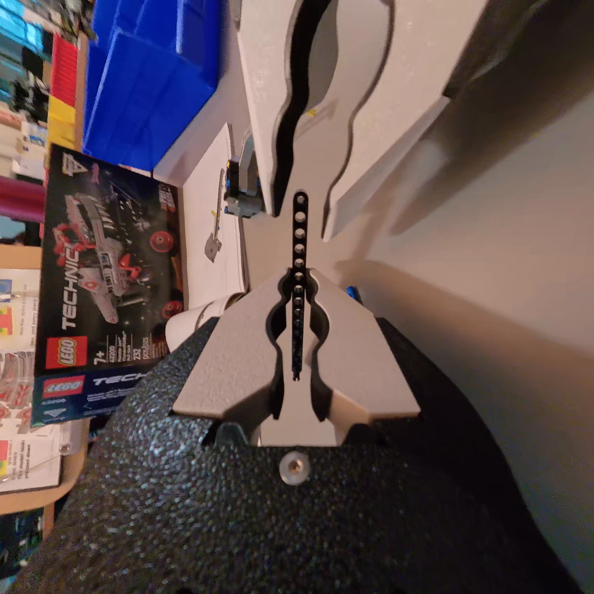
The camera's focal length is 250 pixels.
> Which one is less deep in the scene, the partly built grey assembly at (241, 199) or the point at (406, 103)?
the point at (406, 103)
> The point at (430, 290) or the Lego set box at (109, 257): which one is farther away from the camera?
the Lego set box at (109, 257)
> How far off is the long black Technic beam at (300, 238) from whoever took this picture (cm)? Round it.
about 13 cm
> How far away does the open instruction booklet at (212, 192) sit from the point where this was shot (cm)? Round it.
about 30 cm
> How far back from the lens is the point at (362, 333) (cm)? Round it.
about 9 cm
> Where along the depth axis is the point at (518, 503), counting from the camera (cm)? Round it.
about 5 cm
